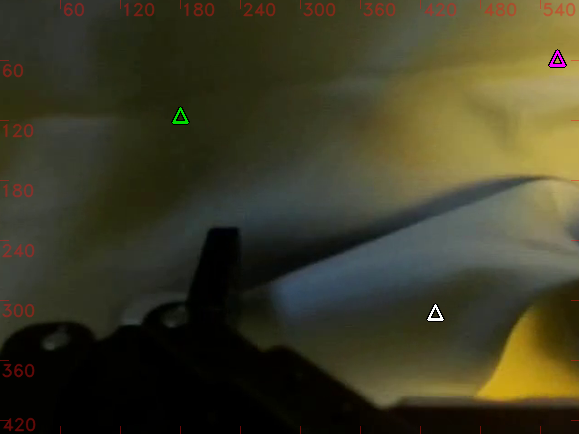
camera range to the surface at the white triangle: 0.157 m
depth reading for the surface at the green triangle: 0.153 m
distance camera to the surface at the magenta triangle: 0.146 m
